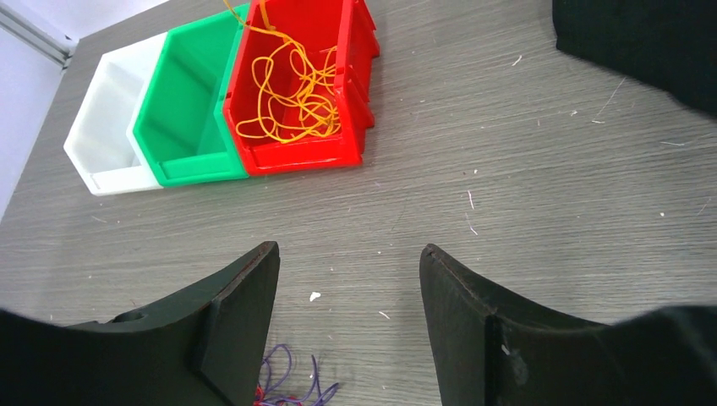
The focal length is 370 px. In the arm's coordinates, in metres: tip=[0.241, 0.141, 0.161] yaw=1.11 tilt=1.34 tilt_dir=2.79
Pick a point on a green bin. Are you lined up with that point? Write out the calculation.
Green bin: at (183, 135)
Going straight down, the gripper lands at: (431, 309)
Gap right in the picture ≈ -0.263 m
Gap up in the picture ≈ 0.210 m
Picture right, in the arm's axes = (cos(yaw), sin(yaw)) = (cos(1.11), sin(1.11)) = (0.445, 0.896)
Picture up, in the arm's axes = (-sin(yaw), cos(yaw)) = (-0.896, 0.445)
Move = gap right × picture right + gap up × picture up = -0.263 × (0.445, 0.896) + 0.210 × (-0.896, 0.445) = (-0.305, -0.142) m
New position = tip + move = (0.241, 0.141) + (-0.305, -0.142) = (-0.064, -0.001) m
Distance to move = √((-0.305)² + (-0.142)²) = 0.336 m
Lined up (within 0.02 m)? 0.336 ≥ 0.02, so no
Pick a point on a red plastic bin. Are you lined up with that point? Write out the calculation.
Red plastic bin: at (325, 23)
Going straight down, the gripper lands at: (431, 309)
Gap right in the picture ≈ -0.075 m
Gap up in the picture ≈ 0.294 m
Picture right, in the arm's axes = (cos(yaw), sin(yaw)) = (cos(1.11), sin(1.11)) = (0.445, 0.896)
Picture up, in the arm's axes = (-sin(yaw), cos(yaw)) = (-0.896, 0.445)
Move = gap right × picture right + gap up × picture up = -0.075 × (0.445, 0.896) + 0.294 × (-0.896, 0.445) = (-0.297, 0.064) m
New position = tip + move = (0.241, 0.141) + (-0.297, 0.064) = (-0.056, 0.205) m
Distance to move = √((-0.297)² + 0.064²) = 0.304 m
Lined up (within 0.02 m)? 0.304 ≥ 0.02, so no
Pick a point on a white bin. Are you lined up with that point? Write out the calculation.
White bin: at (112, 169)
Going straight down, the gripper lands at: (431, 309)
Gap right in the picture ≈ -0.385 m
Gap up in the picture ≈ 0.195 m
Picture right, in the arm's axes = (cos(yaw), sin(yaw)) = (cos(1.11), sin(1.11)) = (0.445, 0.896)
Picture up, in the arm's axes = (-sin(yaw), cos(yaw)) = (-0.896, 0.445)
Move = gap right × picture right + gap up × picture up = -0.385 × (0.445, 0.896) + 0.195 × (-0.896, 0.445) = (-0.346, -0.258) m
New position = tip + move = (0.241, 0.141) + (-0.346, -0.258) = (-0.105, -0.117) m
Distance to move = √((-0.346)² + (-0.258)²) = 0.432 m
Lined up (within 0.02 m)? 0.432 ≥ 0.02, so no
